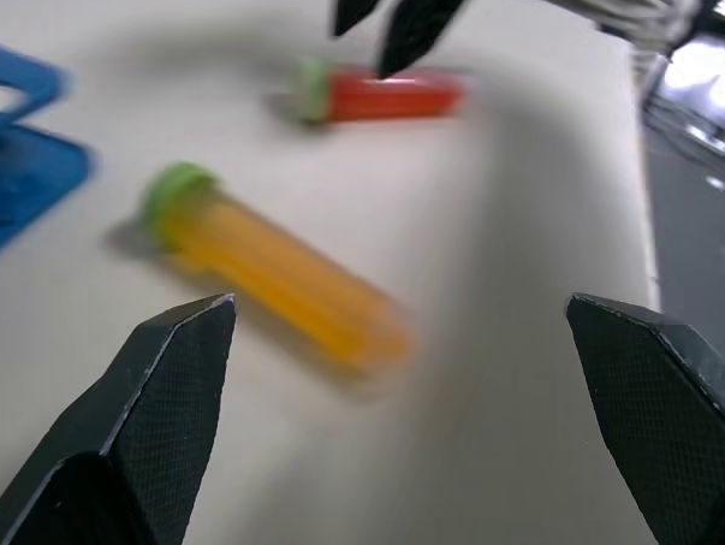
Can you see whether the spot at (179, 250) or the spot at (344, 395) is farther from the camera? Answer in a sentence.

That's the spot at (179, 250).

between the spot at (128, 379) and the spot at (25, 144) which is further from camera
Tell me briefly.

Probably the spot at (25, 144).

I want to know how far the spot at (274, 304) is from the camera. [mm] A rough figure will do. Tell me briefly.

Close to 169 mm.

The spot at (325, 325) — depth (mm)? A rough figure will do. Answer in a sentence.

The camera is 162 mm from the spot at (325, 325).

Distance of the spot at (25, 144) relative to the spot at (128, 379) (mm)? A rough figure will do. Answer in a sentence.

The distance is about 193 mm.

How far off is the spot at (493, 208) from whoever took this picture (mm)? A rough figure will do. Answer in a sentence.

I'd estimate 246 mm.

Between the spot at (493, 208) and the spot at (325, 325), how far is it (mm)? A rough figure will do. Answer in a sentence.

They're about 127 mm apart.

